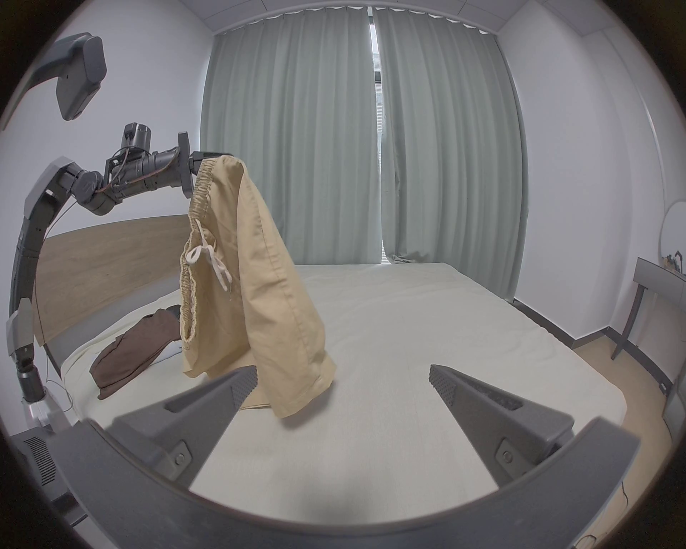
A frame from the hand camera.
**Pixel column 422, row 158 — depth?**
Its depth is about 115.7 cm.

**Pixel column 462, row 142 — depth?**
Its depth is about 109.6 cm.

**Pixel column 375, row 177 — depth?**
Its depth is about 126.5 cm.

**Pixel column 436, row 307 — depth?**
Its depth is about 73.3 cm.

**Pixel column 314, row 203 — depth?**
Its depth is about 134.6 cm.

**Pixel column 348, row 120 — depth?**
Its depth is about 113.3 cm.

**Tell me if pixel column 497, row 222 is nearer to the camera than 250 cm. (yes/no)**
yes

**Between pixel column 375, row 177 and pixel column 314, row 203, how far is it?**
Somewhere around 49.5 cm.

